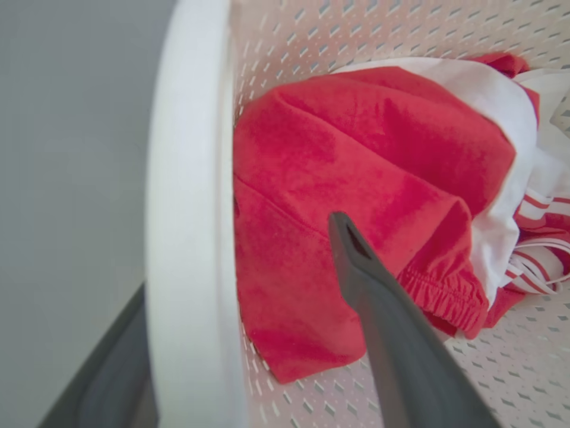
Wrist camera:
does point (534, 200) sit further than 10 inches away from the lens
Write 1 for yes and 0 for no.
0
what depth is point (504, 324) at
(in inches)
8.5 inches
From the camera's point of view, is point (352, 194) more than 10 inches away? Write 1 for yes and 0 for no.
0
